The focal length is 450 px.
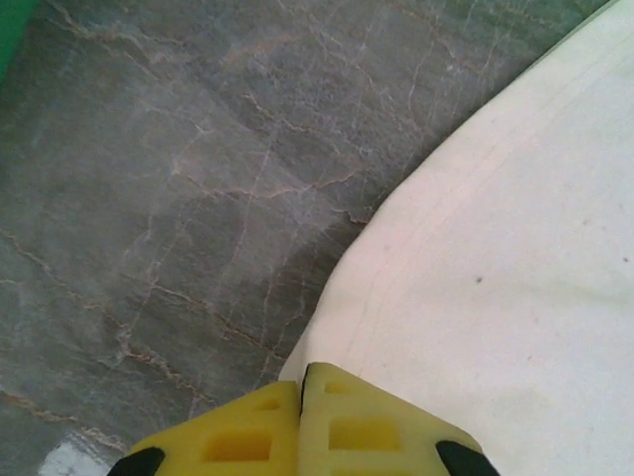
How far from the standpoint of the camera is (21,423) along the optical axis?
0.128 m

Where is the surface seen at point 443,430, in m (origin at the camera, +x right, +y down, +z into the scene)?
(0.019, 0.029, 0.068)

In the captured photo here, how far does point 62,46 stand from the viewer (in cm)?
12.9

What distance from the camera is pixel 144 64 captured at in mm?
135

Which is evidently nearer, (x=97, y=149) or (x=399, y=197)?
(x=97, y=149)

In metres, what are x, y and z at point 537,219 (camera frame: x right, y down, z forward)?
(0.081, -0.007, 0.170)

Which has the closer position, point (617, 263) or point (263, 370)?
point (263, 370)

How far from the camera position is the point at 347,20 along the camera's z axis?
0.502ft

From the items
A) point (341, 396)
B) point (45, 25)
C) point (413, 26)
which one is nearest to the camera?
point (341, 396)

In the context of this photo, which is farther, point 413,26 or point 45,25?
point 413,26

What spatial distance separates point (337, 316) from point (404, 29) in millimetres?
103

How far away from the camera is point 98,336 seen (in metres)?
0.133

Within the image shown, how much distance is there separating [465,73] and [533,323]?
9.5cm

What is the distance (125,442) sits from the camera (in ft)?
0.446

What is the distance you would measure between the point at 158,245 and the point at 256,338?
0.142 ft

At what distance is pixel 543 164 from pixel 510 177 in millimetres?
15

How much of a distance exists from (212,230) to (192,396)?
0.173ft

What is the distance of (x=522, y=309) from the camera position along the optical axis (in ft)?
0.548

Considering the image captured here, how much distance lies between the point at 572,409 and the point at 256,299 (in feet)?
0.413

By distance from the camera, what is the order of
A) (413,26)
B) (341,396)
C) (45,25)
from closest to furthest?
(341,396), (45,25), (413,26)

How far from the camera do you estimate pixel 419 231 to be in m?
0.158

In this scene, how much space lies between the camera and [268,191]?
14.7cm

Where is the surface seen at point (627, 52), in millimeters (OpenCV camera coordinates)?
(123, -74, 182)
